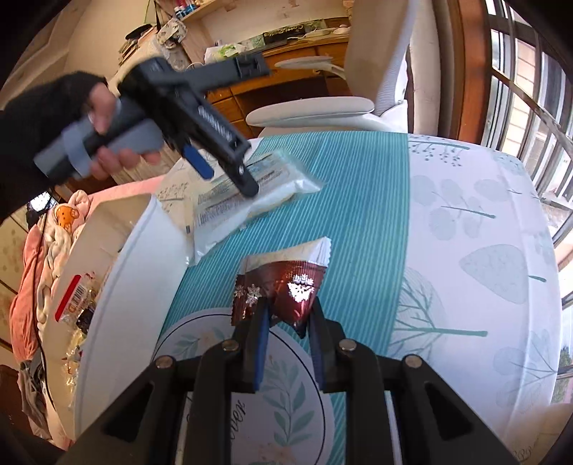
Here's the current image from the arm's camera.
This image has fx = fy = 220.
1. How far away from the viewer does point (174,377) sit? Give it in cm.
5.8 cm
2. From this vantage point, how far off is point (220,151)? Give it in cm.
15.6 cm
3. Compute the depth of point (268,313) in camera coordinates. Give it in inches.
4.0 in
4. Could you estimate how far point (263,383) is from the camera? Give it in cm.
14.8 cm
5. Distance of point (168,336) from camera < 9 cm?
no
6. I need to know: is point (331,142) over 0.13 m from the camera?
yes
